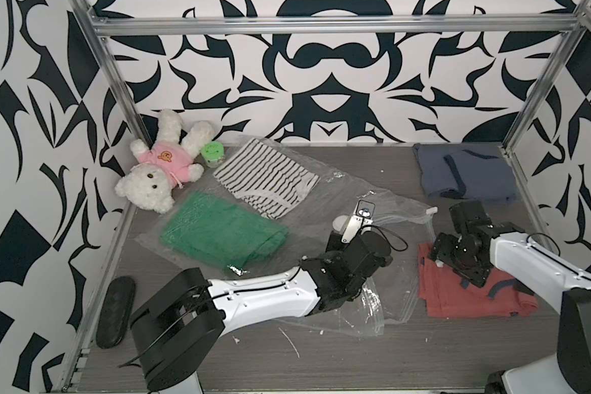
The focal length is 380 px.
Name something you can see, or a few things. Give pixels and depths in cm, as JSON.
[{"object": "clear plastic vacuum bag", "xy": [268, 209], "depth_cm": 105.2}, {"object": "blue tank top", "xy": [453, 170], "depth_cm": 114.7}, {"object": "striped white black garment", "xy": [275, 184], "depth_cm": 111.6}]
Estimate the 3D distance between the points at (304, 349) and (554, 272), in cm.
53.3
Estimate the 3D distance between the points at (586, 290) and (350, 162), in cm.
75.6
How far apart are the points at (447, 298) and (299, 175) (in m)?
0.520
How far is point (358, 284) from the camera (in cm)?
65.2
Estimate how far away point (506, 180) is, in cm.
110.8
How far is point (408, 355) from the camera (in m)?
0.833
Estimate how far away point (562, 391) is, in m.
0.527
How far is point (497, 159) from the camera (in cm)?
117.8
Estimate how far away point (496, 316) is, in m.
0.885
